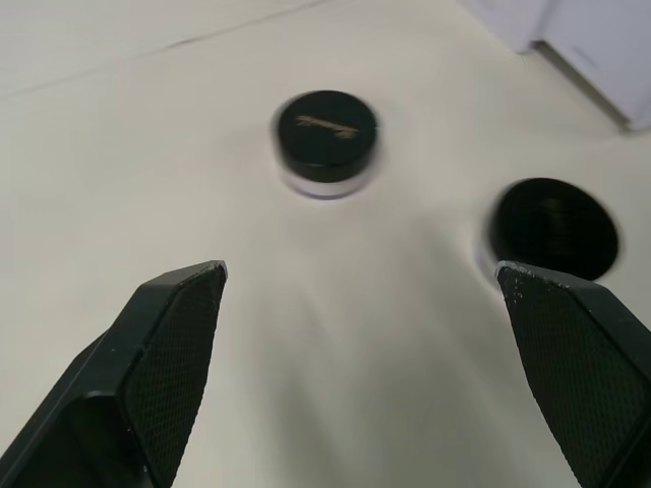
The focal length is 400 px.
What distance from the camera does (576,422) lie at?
70 millimetres

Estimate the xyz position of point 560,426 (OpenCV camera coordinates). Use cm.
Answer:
(4.4, 3.5, 7.4)

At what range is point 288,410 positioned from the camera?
14.9 centimetres

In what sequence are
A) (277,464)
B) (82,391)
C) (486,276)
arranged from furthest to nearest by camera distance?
(486,276) → (277,464) → (82,391)

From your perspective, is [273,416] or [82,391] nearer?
[82,391]

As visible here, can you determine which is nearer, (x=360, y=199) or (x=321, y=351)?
(x=321, y=351)

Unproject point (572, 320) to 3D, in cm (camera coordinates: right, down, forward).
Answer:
(4.5, 1.5, 7.2)

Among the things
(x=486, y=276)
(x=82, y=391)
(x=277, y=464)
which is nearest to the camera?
(x=82, y=391)

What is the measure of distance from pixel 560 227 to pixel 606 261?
2.1cm

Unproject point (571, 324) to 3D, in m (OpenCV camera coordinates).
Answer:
(0.045, 0.015, 0.072)

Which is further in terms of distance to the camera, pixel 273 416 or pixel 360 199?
pixel 360 199

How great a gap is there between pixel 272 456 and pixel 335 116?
0.155m

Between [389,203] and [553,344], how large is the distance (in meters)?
0.132

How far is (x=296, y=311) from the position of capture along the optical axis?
0.566 feet

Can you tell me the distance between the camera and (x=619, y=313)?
0.068 m

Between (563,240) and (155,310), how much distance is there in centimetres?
15.5

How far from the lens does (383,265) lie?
0.602 ft

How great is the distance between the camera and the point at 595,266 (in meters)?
0.154

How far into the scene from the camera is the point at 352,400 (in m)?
0.153

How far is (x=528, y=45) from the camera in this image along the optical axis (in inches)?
9.77

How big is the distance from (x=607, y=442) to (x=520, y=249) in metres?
0.103

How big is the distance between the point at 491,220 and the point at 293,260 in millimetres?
88

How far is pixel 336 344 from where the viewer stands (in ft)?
0.541
